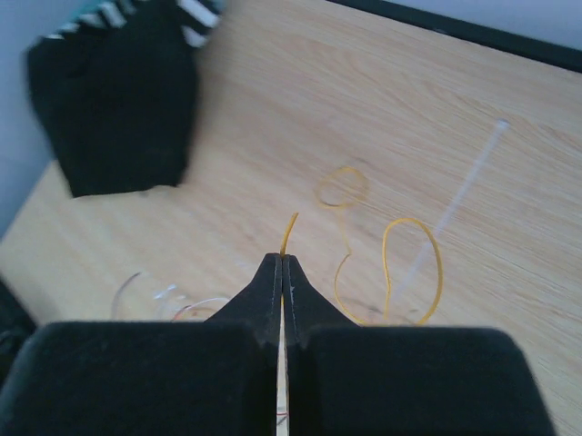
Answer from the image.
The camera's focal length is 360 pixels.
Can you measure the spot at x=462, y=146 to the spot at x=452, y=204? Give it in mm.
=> 73 mm
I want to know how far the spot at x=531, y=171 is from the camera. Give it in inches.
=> 15.4 in
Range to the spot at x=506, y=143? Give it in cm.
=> 40.7 cm
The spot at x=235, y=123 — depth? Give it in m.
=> 0.553 m
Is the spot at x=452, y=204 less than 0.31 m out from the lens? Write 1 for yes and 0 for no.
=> 0
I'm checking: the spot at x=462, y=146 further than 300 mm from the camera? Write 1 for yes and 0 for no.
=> 1
